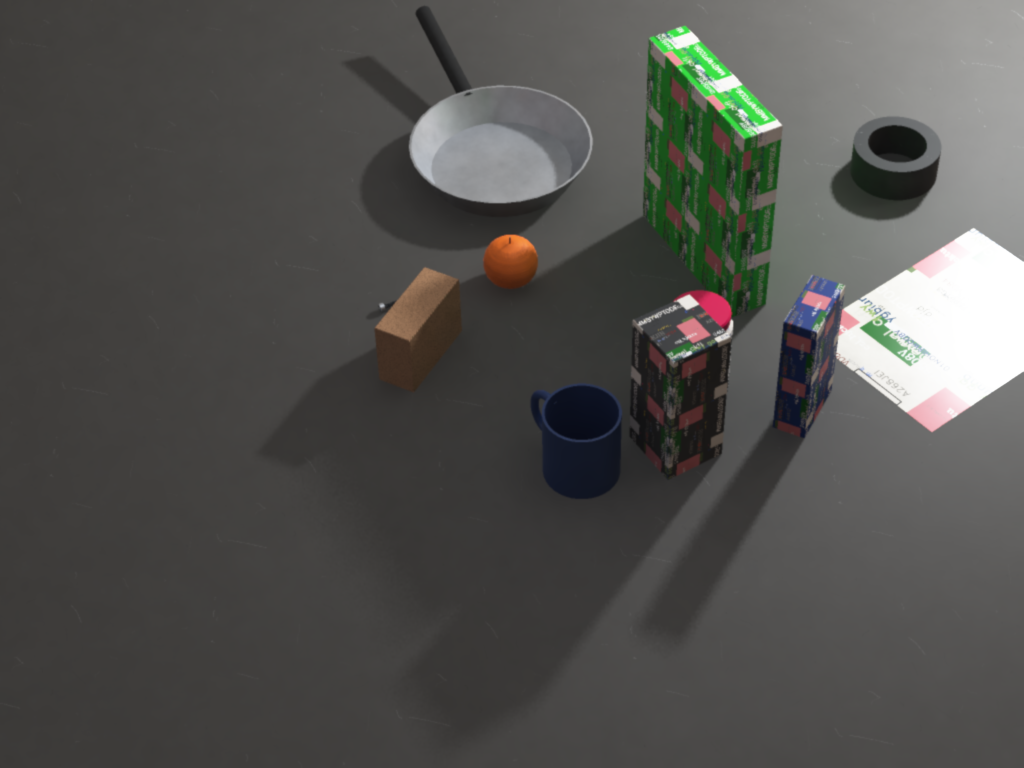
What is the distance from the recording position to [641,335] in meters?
2.203

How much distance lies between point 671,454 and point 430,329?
330 millimetres

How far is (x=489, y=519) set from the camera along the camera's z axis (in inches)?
89.05

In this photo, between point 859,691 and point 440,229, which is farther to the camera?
point 440,229

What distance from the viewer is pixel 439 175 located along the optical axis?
2667 millimetres

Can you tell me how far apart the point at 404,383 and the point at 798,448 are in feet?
1.534

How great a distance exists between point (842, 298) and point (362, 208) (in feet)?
2.239

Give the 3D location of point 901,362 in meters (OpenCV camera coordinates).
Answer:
(0.465, -0.026, 2.416)

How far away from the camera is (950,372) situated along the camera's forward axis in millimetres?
2403

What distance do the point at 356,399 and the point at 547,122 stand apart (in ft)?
1.789

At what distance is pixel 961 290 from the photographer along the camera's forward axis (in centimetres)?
249.9

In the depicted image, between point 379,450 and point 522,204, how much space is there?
16.66 inches

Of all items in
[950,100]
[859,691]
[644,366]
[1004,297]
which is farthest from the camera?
[950,100]

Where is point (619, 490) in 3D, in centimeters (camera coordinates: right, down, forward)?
(12.1, 12.0, 228.7)

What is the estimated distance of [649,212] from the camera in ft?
8.483

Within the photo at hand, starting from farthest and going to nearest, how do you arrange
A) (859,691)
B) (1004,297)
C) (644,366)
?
(1004,297)
(644,366)
(859,691)

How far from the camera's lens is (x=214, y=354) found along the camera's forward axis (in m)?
2.452

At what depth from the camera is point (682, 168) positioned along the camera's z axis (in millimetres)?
2449

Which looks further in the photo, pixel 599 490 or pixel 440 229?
pixel 440 229

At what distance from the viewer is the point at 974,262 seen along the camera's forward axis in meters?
2.534

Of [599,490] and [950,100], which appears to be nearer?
[599,490]

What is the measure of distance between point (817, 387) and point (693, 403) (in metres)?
0.170

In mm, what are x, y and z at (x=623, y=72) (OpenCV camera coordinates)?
(155, -433, 2817)
